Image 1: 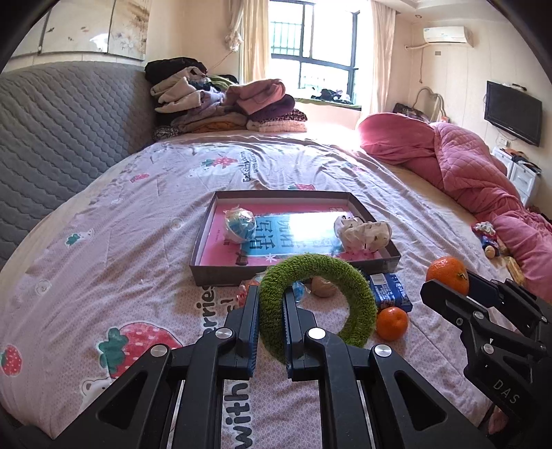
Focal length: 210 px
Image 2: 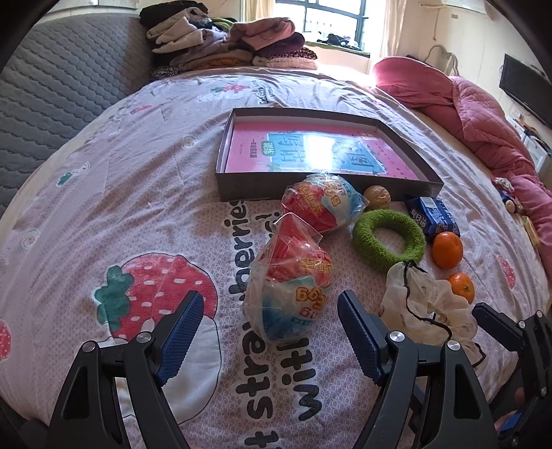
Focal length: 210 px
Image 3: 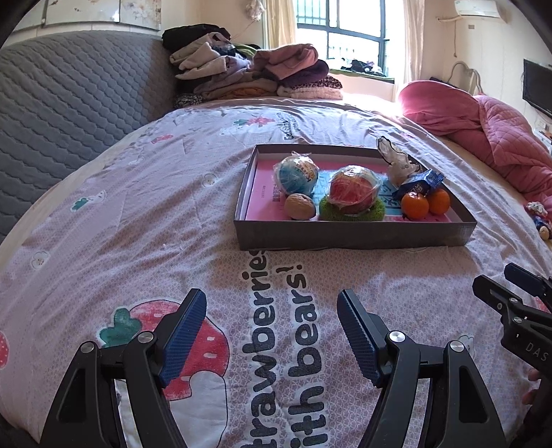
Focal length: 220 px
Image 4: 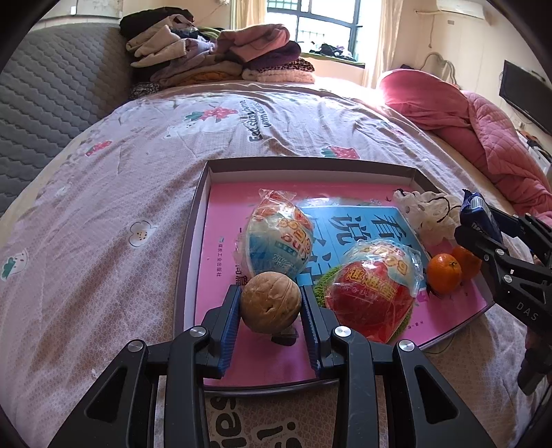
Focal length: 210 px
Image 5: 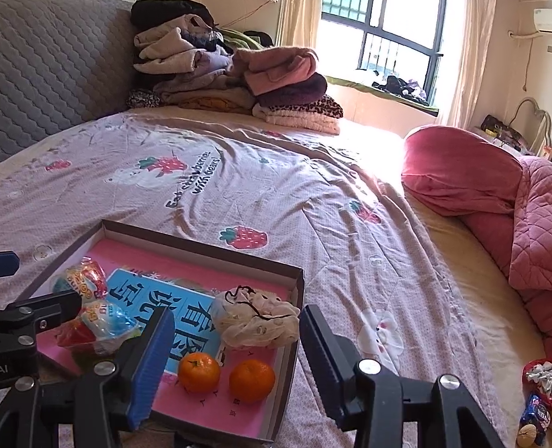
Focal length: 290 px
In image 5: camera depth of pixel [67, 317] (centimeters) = 12.5
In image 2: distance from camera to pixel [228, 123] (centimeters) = 29.6
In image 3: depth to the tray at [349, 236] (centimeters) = 20.5
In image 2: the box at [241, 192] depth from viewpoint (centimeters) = 21.3
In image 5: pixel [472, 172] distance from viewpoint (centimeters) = 61.7
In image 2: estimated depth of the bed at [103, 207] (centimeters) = 20.1
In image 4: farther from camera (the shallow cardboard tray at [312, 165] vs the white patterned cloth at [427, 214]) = shallow cardboard tray
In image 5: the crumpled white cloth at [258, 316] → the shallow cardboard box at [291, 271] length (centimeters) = 12.2
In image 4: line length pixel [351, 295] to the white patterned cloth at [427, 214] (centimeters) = 15.3
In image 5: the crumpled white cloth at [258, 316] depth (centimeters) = 24.7
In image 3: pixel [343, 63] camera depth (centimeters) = 226.9
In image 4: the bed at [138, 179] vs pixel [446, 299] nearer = pixel [446, 299]
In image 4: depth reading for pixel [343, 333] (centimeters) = 7.5
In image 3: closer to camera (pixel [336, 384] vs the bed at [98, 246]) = pixel [336, 384]
